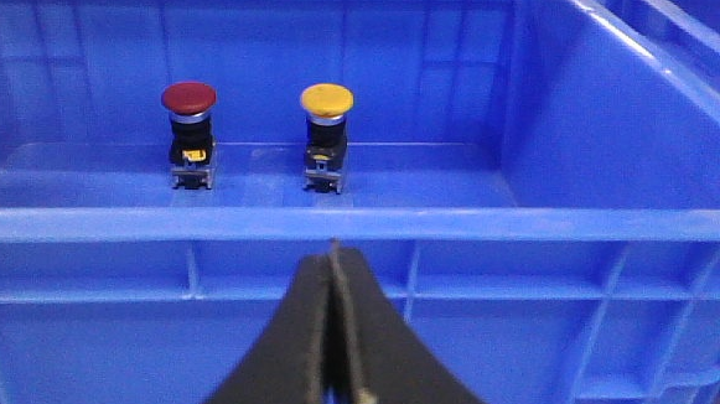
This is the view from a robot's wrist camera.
[request] What's the grasp width for the yellow button located at [327, 99], in centimetres? Reply in plain English.
[reply] About 3.6cm, judging by the image.
[request] Estimate how far from the lens the red button located at [188, 97] is. In centimetres, please. Reply in plain English.
[reply] I'd say 40.9cm.
